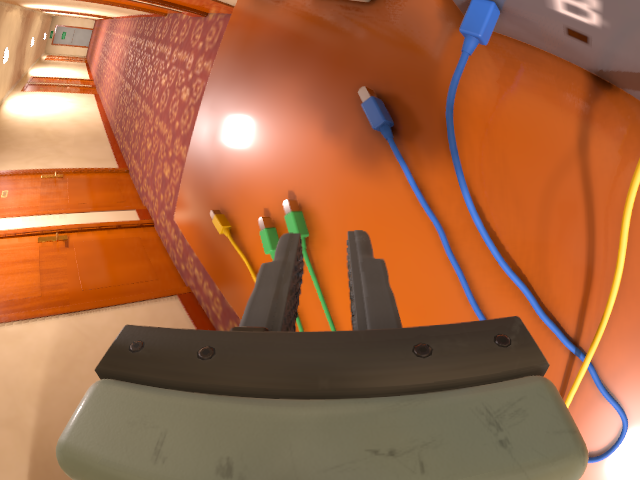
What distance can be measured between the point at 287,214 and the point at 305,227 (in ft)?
0.07

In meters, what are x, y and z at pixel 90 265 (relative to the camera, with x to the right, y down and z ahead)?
(-1.834, 0.204, 2.121)

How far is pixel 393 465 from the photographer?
0.141ft

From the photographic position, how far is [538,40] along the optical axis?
137mm

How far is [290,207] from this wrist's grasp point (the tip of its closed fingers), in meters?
0.14

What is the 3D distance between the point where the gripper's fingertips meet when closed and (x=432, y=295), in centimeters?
10.6

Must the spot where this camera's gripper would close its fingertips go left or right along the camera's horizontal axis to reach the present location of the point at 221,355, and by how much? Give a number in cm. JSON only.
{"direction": "left", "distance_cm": 2.6}

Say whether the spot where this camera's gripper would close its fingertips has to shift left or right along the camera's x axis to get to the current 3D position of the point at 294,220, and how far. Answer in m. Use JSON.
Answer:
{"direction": "left", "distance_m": 0.026}

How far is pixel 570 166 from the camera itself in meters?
0.15

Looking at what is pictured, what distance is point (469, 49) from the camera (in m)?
0.14

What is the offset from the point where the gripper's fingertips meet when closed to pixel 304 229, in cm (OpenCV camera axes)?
(-1.7, -1.4, 13.7)

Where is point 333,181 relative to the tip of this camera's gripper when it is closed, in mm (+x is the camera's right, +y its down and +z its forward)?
(9, -56, 115)

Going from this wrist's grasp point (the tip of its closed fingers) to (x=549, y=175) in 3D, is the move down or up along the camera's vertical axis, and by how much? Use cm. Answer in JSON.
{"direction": "up", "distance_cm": 4.4}

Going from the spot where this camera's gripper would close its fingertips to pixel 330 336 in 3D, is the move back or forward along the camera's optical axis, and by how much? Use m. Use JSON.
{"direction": "back", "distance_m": 0.089}

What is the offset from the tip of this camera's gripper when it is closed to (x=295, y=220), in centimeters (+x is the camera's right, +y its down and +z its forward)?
(-2.5, -2.3, 13.3)

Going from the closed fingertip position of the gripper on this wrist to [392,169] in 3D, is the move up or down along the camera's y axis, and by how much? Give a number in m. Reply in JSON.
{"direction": "up", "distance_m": 0.058}

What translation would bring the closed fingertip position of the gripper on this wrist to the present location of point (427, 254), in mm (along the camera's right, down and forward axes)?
(75, 6, 60)

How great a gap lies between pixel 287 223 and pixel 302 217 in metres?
0.01

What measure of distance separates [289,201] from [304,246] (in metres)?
0.04

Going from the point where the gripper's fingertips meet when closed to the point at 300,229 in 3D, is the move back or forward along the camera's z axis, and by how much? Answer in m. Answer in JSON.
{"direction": "forward", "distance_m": 0.133}
